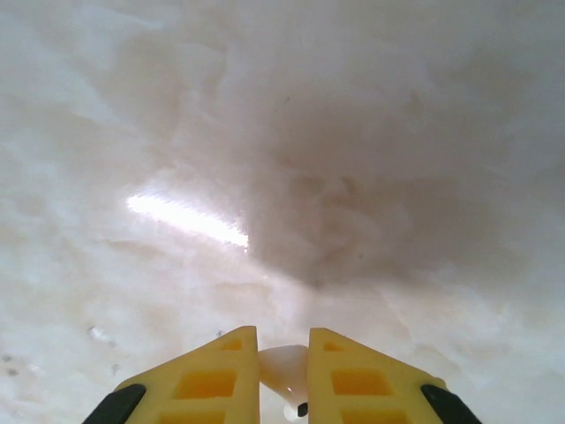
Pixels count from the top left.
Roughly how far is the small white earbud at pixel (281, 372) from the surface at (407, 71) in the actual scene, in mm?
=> 79 mm
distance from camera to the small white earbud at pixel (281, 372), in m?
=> 0.086 m
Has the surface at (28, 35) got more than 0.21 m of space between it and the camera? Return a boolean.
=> false
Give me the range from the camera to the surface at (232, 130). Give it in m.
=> 0.092 m
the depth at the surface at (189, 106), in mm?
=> 91 mm
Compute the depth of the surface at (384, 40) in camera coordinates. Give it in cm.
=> 7.9 cm
